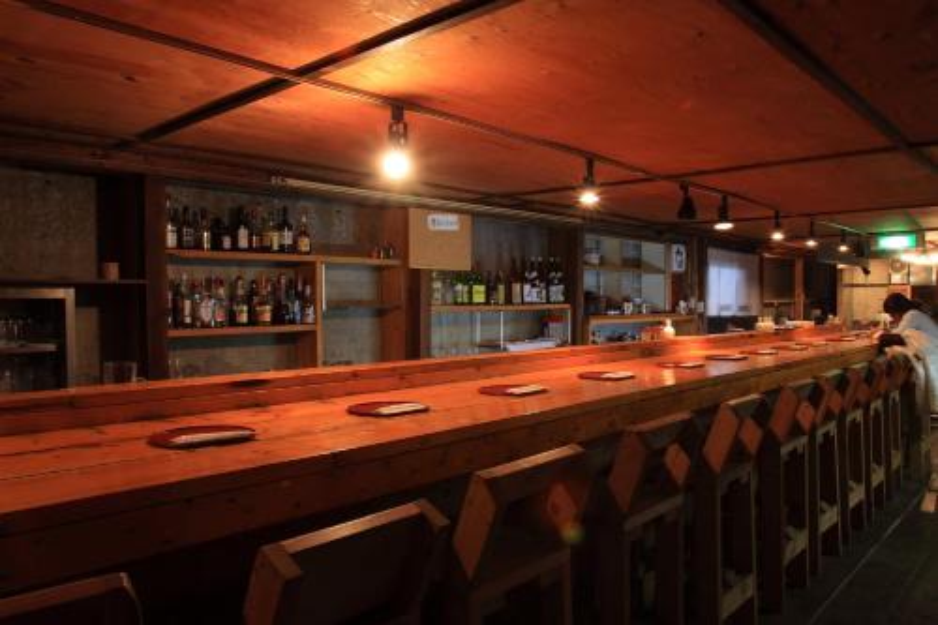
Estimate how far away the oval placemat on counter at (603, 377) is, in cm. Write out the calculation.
Endpoints: (578, 376), (635, 376)
Real size ~ 26.3 cm
Size in pixels = 635 - 578 = 57 px
Focal length ~ 680 px
Distance from the camera = focal length * real size / size in pixels = 680 * 26.3 / 57 = 313.8 cm
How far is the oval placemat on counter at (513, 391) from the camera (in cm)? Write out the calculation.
Endpoints: (478, 390), (547, 390)
Real size ~ 26.9 cm
Size in pixels = 547 - 478 = 69 px
Distance from the camera = focal length * real size / size in pixels = 680 * 26.9 / 69 = 265.1 cm
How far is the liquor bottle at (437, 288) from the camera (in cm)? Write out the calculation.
Endpoints: (437, 271), (437, 304)
Real size ~ 25.9 cm
Size in pixels = 304 - 271 = 33 px
Distance from the camera = focal length * real size / size in pixels = 680 * 25.9 / 33 = 533.7 cm
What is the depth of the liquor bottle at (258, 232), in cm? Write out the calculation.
Endpoints: (259, 208), (259, 251)
Real size ~ 26.4 cm
Size in pixels = 251 - 208 = 43 px
Distance from the camera = focal length * real size / size in pixels = 680 * 26.4 / 43 = 417.5 cm
